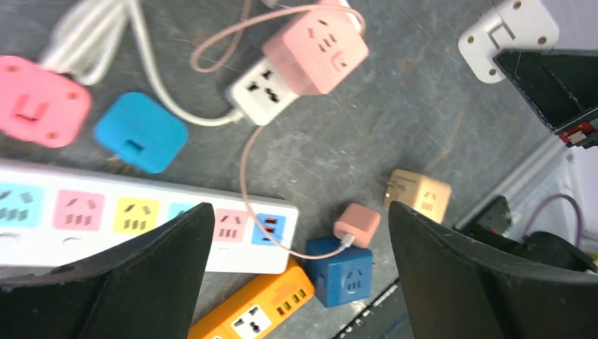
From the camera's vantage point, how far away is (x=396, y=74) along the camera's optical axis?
0.396 meters

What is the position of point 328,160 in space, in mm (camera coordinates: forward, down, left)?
(374, -12, -30)

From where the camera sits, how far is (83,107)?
0.817ft

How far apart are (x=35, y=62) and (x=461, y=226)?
565 mm

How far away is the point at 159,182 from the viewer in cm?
28.6

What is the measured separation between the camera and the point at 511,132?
515 mm

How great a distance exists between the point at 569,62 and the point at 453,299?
0.820 ft

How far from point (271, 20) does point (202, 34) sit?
0.073 meters

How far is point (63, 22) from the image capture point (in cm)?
22.4

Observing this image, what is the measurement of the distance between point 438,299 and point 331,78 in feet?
0.657

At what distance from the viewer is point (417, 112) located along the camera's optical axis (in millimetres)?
420

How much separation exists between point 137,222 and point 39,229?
6.8 centimetres

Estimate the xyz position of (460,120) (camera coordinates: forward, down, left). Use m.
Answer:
(0.459, -0.076, -0.238)

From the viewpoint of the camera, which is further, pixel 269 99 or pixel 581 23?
pixel 581 23

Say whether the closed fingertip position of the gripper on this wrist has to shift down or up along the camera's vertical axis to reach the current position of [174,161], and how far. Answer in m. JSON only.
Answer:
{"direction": "up", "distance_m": 0.028}

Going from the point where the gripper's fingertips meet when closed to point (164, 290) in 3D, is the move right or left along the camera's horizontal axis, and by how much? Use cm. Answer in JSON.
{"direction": "left", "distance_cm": 4.2}

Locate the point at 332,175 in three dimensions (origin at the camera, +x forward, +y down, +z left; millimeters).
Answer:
(380, 6, -36)

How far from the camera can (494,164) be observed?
20.05 inches

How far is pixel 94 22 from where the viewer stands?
0.229 meters

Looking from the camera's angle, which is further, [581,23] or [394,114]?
[581,23]

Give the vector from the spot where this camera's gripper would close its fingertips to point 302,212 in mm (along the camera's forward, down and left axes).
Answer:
(221, 32, -1)

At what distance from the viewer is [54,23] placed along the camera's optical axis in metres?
0.246

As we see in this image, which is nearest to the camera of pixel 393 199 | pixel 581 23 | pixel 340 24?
pixel 340 24

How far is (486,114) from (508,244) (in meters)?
0.202

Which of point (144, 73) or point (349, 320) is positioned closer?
point (144, 73)

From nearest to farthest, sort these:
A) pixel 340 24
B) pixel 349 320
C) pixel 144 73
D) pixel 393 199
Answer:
1. pixel 340 24
2. pixel 144 73
3. pixel 393 199
4. pixel 349 320

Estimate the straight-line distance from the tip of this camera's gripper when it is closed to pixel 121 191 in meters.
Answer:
0.189
